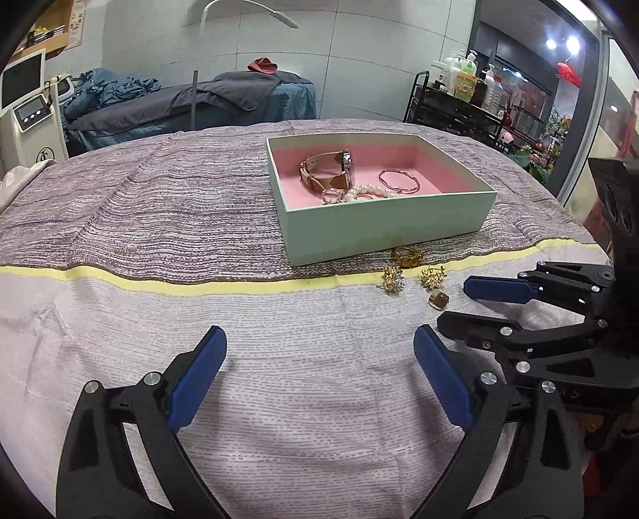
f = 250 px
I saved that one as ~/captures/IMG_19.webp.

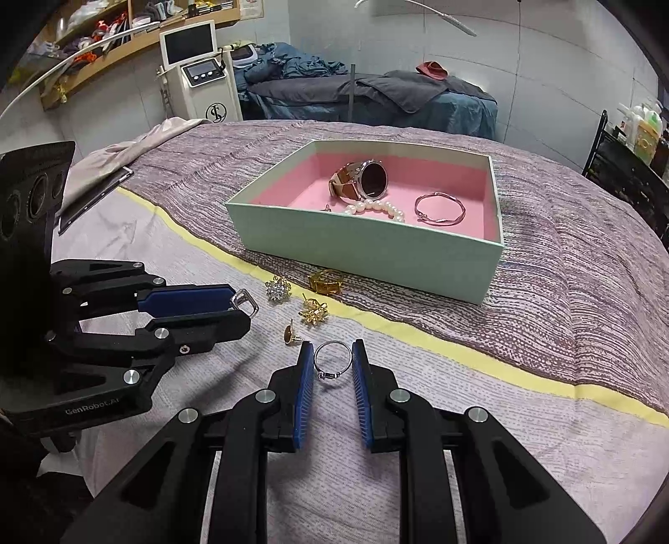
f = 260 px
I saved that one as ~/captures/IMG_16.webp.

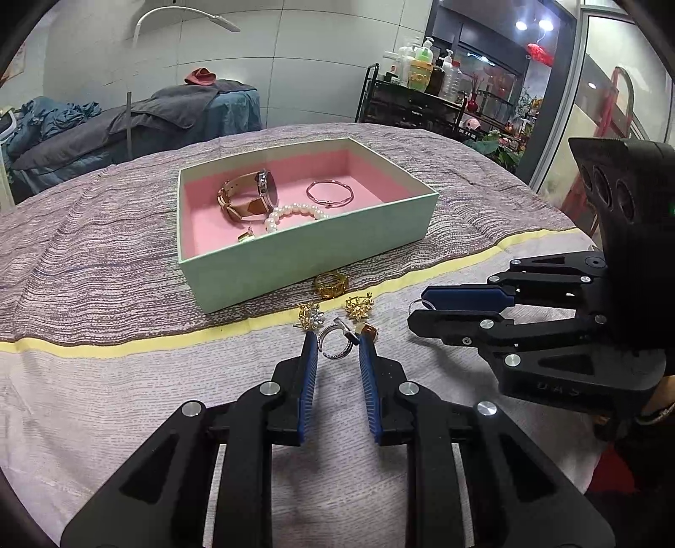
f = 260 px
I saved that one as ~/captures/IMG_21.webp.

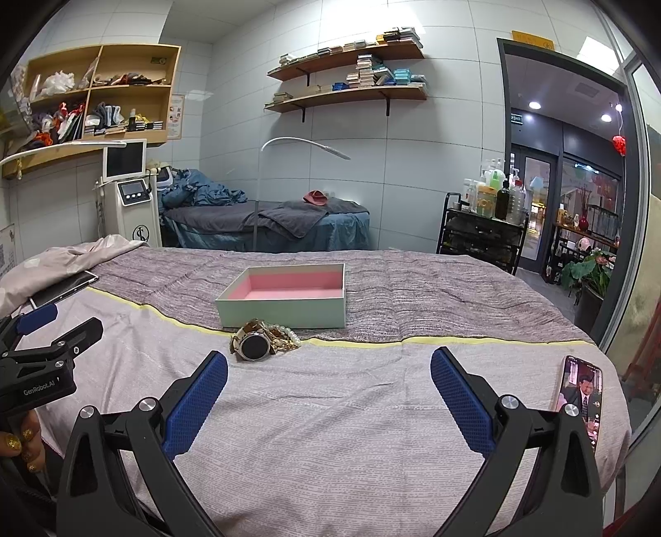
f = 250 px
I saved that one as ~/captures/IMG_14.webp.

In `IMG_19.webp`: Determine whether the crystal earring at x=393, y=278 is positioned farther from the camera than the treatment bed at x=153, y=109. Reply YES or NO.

NO.

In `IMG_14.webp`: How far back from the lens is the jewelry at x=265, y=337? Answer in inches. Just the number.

12.0

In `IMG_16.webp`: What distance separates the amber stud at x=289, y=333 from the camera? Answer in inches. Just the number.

5.9

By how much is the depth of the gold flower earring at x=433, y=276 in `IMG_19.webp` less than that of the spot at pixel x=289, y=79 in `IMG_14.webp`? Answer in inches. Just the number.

56.2

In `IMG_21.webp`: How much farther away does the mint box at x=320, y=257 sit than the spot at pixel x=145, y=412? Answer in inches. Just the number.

3.1

